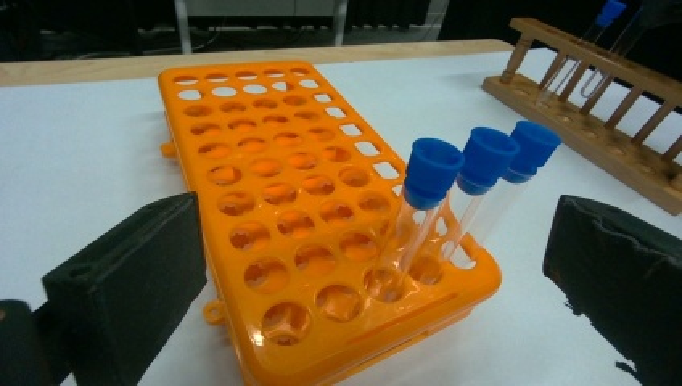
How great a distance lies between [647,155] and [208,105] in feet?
1.360

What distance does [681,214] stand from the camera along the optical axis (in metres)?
0.307

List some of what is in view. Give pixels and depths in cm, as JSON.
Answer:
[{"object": "orange rack", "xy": [266, 200], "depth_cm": 18.3}]

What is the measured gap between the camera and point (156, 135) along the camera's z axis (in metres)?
0.279

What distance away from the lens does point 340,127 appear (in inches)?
9.50

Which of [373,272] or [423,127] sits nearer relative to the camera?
[373,272]

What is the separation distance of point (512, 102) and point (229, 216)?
0.373m

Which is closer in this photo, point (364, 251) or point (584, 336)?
point (364, 251)

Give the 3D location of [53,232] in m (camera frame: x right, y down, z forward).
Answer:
(-0.167, 0.023, 0.201)

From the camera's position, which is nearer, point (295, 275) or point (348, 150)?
point (295, 275)

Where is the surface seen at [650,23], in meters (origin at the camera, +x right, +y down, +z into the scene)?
(0.262, -0.144, 0.295)

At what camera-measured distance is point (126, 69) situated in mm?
382

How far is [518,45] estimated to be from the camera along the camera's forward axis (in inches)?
15.65

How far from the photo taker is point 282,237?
16.3cm

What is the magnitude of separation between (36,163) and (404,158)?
0.900 ft

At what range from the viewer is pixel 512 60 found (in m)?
0.412

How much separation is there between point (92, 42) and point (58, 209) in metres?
1.812

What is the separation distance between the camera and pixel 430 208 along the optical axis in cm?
11.7
